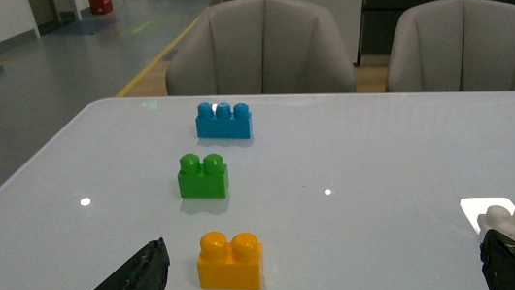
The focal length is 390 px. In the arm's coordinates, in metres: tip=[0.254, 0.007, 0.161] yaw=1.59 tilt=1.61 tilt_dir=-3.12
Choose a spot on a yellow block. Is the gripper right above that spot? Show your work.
Yellow block: pixel (229, 261)
Spot straight below the gripper: below the picture
Error right in the picture ≈ -0.048 m
Error up in the picture ≈ 0.212 m
Picture right, in the arm's axes = (cos(yaw), sin(yaw)) = (cos(1.59), sin(1.59)) = (-0.019, 1.000)
Picture up, in the arm's axes = (-sin(yaw), cos(yaw)) = (-1.000, -0.019)
Move = error right × picture right + error up × picture up = -0.048 × (-0.019, 1.000) + 0.212 × (-1.000, -0.019) = (-0.211, -0.052) m
Goal = tip + move = (0.254, 0.007) + (-0.211, -0.052) = (0.043, -0.045) m
Distance to move = √((-0.211)² + (-0.052)²) = 0.217 m
Lined up (within 0.02 m)? 0.217 ≥ 0.02, so no
